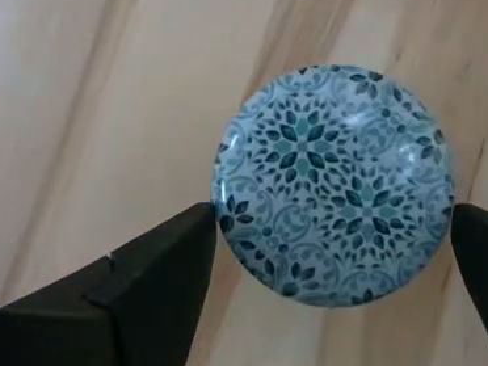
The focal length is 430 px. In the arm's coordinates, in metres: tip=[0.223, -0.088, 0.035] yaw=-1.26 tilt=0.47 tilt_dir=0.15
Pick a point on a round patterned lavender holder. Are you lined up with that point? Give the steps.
Round patterned lavender holder: at (333, 181)
Where the gripper would land: (336, 221)
Gap right in the image ≈ -0.001 m
Gap up in the image ≈ 0.010 m
Image right, in the arm's axes = (cos(yaw), sin(yaw)) = (cos(-1.26), sin(-1.26)) = (0.306, -0.952)
Image up, in the arm's axes = (-sin(yaw), cos(yaw)) = (0.952, 0.306)
Move = gap right * image right + gap up * image up = -0.001 * (0.306, -0.952) + 0.010 * (0.952, 0.306) = (0.009, 0.004) m
New position = tip + move = (0.223, -0.088) + (0.009, 0.004) = (0.232, -0.084) m
Distance to move = sqrt(0.009^2 + 0.004^2) = 0.010 m
Lined up (within 0.02 m)? 0.010 < 0.02, so yes
